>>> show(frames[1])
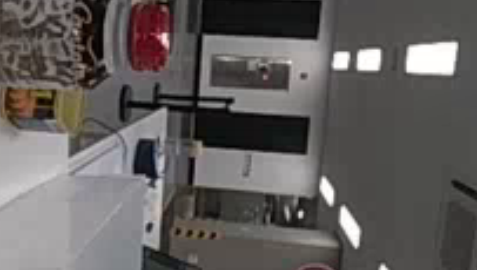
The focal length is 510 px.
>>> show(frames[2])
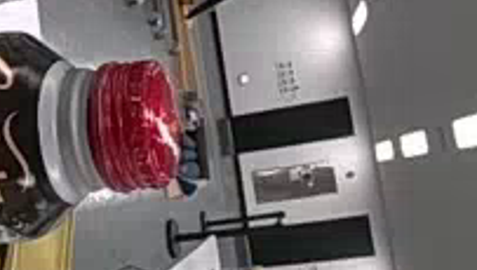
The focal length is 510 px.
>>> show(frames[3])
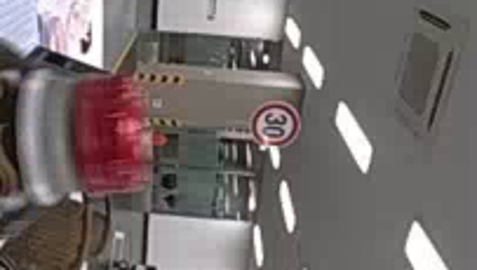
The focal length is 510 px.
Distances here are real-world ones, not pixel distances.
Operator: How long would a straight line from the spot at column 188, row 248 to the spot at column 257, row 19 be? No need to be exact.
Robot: 5.1 m.
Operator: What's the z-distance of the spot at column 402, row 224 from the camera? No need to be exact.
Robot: 4.2 m.
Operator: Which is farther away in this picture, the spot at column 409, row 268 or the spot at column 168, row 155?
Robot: The spot at column 168, row 155.
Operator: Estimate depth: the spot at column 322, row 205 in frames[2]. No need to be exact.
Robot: 10.4 m.
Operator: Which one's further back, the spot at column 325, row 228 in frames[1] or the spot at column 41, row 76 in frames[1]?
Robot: The spot at column 325, row 228 in frames[1].
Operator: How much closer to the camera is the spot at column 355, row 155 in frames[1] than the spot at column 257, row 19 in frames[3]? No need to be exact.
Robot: 2.7 m.
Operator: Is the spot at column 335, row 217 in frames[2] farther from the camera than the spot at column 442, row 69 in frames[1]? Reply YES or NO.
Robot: YES.
